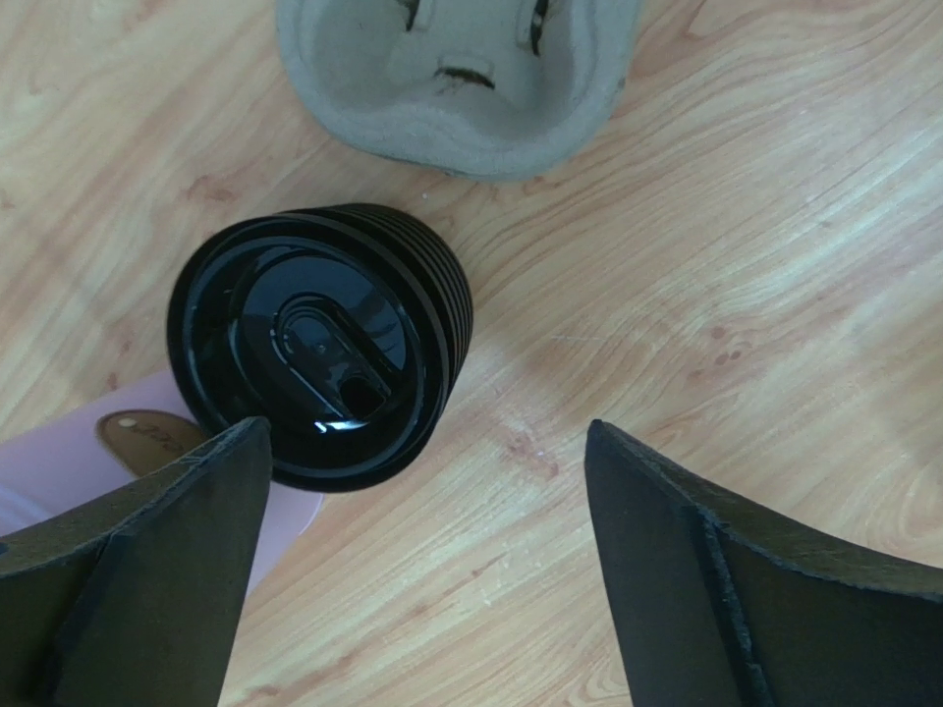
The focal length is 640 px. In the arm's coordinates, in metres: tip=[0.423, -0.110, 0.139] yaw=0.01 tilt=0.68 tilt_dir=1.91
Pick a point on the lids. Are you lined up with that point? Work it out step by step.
Lids: at (316, 342)
Where the gripper would land, going straight down: (507, 337)
Gap right in the picture ≈ -0.051 m
Gap up in the picture ≈ 0.011 m
Picture right, in the arm's axes = (cos(yaw), sin(yaw)) = (cos(0.01), sin(0.01)) = (1.000, 0.010)
Picture up, in the arm's axes = (-sin(yaw), cos(yaw)) = (-0.010, 1.000)
Move = gap right × picture right + gap up × picture up = -0.051 × (1.000, 0.010) + 0.011 × (-0.010, 1.000) = (-0.051, 0.010) m
Target = tip + move = (0.423, -0.110) + (-0.051, 0.010) = (0.372, -0.100) m
Length of the move = √((-0.051)² + 0.010²) = 0.052 m
Lined up (within 0.02 m)? 0.052 ≥ 0.02, so no
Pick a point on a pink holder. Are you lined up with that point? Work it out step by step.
Pink holder: at (59, 487)
Where the gripper would land, going straight down: (507, 337)
Gap right in the picture ≈ -0.110 m
Gap up in the picture ≈ -0.026 m
Picture right, in the arm's axes = (cos(yaw), sin(yaw)) = (cos(0.01), sin(0.01)) = (1.000, 0.010)
Picture up, in the arm's axes = (-sin(yaw), cos(yaw)) = (-0.010, 1.000)
Move = gap right × picture right + gap up × picture up = -0.110 × (1.000, 0.010) + (-0.026) × (-0.010, 1.000) = (-0.110, -0.027) m
Target = tip + move = (0.423, -0.110) + (-0.110, -0.027) = (0.313, -0.137) m
Length of the move = √((-0.110)² + (-0.027)²) = 0.113 m
Lined up (within 0.02 m)? 0.113 ≥ 0.02, so no
